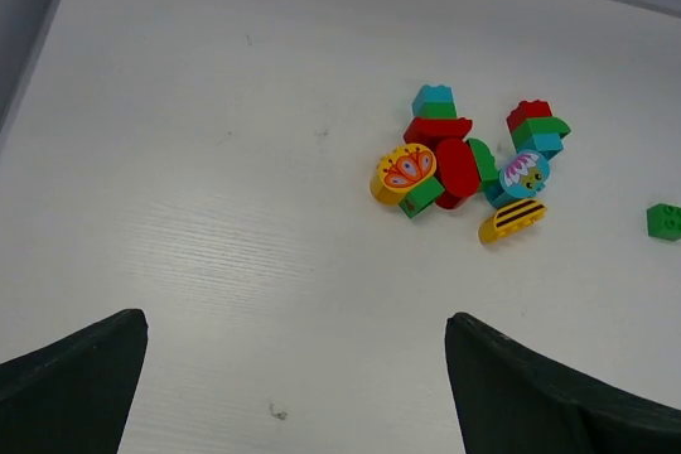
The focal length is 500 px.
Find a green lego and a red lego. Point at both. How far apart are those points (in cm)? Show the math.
Green lego: pixel (666, 220), depth ≈ 50.5 cm
Red lego: pixel (537, 109), depth ≈ 50.6 cm
Difference across the image ≈ 17.6 cm
Depth difference = 50.6 − 50.5 = 0.1 cm
Distance = √(difference across the image² + depth difference²) = √(17.6² + 0.1²) = 17.6 cm
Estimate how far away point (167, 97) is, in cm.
48.0
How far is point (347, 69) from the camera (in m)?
0.522
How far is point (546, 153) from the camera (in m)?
0.498
